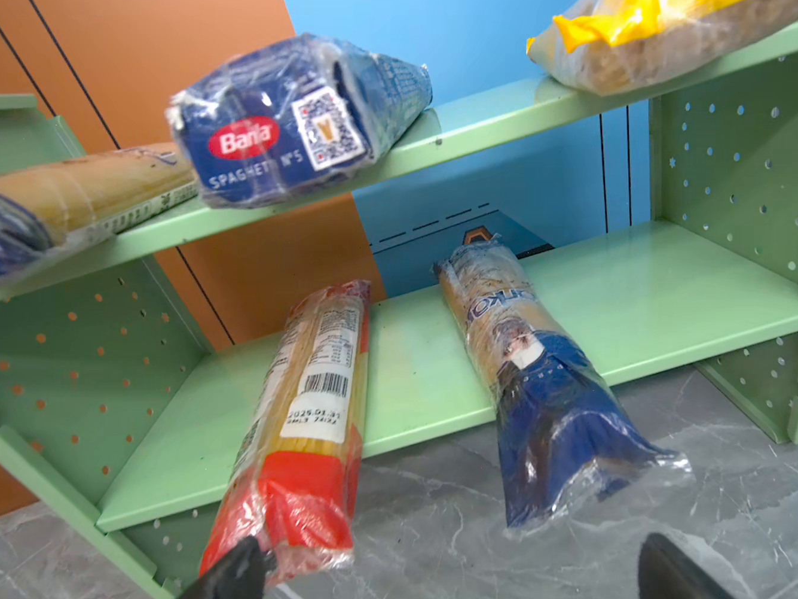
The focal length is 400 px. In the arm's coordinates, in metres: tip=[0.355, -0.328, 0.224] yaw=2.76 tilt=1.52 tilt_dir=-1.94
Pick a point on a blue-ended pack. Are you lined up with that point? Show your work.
Blue-ended pack: at (301, 112)
Where the gripper would land, going straight down: below the image
Offset right in the image: about -0.030 m
Offset up in the image: about 0.089 m
Image right, in the arm's axes = (cos(yaw), sin(yaw)) = (cos(2.76), sin(2.76)) = (-0.928, 0.372)
Image up, in the arm's axes = (-sin(yaw), cos(yaw)) = (-0.372, -0.928)
Move = offset right * image right + offset up * image up = -0.030 * (-0.928, 0.372) + 0.089 * (-0.372, -0.928) = (-0.005, -0.094) m
New position = tip + move = (0.355, -0.328) + (-0.005, -0.094) = (0.350, -0.422) m
Distance to move = sqrt((-0.005)^2 + (-0.094)^2) = 0.094 m
Lined up (within 0.02 m)? 0.094 >= 0.02, so no
